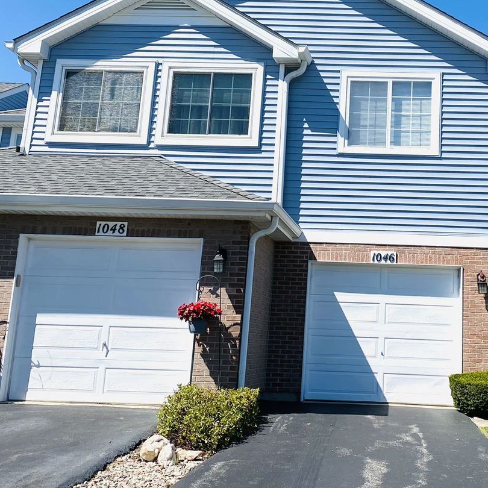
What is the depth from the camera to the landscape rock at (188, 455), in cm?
746.5
